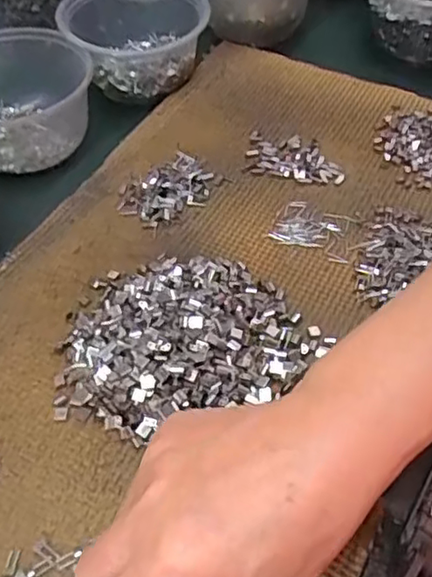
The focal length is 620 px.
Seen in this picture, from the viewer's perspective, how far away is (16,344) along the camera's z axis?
355 millimetres

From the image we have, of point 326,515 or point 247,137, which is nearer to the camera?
point 326,515

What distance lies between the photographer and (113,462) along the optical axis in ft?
1.003

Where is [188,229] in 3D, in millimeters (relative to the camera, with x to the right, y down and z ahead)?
(-18, -38, 403)

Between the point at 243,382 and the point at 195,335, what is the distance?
0.036 metres

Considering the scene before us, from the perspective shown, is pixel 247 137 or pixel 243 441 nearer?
pixel 243 441

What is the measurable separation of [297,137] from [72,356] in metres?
0.227

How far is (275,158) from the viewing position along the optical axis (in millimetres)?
438

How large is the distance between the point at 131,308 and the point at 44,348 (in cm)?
5.3

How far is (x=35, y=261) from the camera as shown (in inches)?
15.39

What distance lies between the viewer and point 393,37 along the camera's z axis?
1.673 ft

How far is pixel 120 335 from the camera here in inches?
13.35

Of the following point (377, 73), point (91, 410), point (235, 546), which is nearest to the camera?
point (235, 546)

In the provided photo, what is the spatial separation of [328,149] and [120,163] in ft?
0.483

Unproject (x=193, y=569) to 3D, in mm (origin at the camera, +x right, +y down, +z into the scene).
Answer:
(-7, 92, 203)

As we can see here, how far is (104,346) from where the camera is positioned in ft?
1.103

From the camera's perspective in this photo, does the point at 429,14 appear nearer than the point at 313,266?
No

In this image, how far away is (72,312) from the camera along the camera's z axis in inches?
14.39

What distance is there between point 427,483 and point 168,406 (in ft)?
0.418

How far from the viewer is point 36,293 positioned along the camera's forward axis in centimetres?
37.9

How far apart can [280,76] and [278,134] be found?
7.5 centimetres

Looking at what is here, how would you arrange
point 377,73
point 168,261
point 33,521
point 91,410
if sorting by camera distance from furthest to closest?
point 377,73 → point 168,261 → point 91,410 → point 33,521

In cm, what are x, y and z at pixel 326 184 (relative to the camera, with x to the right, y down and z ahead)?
(7.5, -7.0, 42.1)
